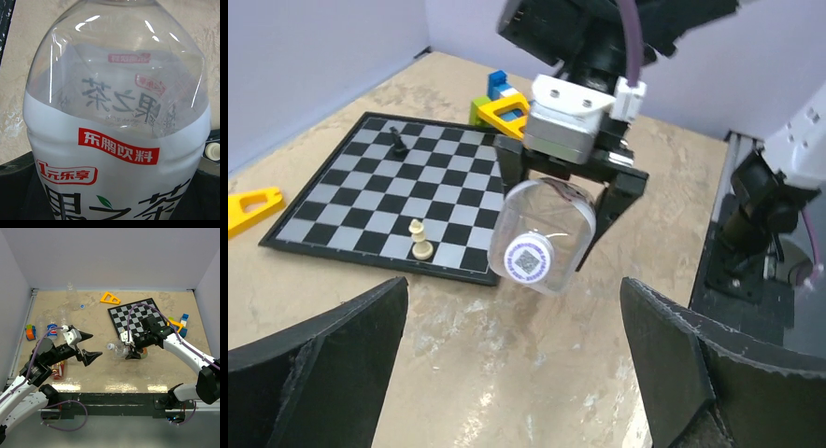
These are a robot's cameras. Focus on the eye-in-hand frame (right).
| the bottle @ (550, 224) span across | 0.07 m |
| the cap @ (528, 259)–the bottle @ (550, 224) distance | 0.05 m |
